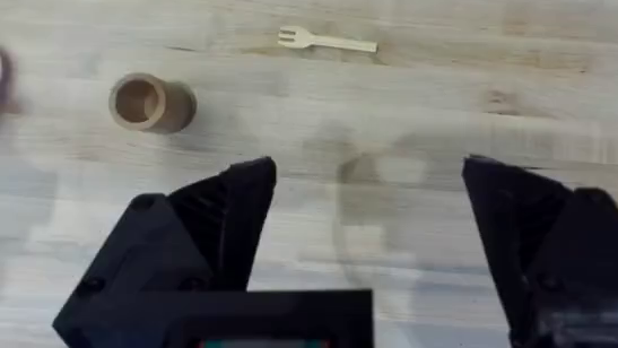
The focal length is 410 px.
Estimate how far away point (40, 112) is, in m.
0.47
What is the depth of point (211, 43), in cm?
47.4
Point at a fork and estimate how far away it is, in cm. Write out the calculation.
Location: (297, 37)
Edges: (278, 36), (364, 41)
Span in pixels = √((364 - 278)² + (41 - 36)²) = 86 px
True span ≈ 9.8 cm
Distance = focal length · true span / span in pixels = 410 · 9.8 / 86 = 46.7 cm
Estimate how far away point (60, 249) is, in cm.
45.9
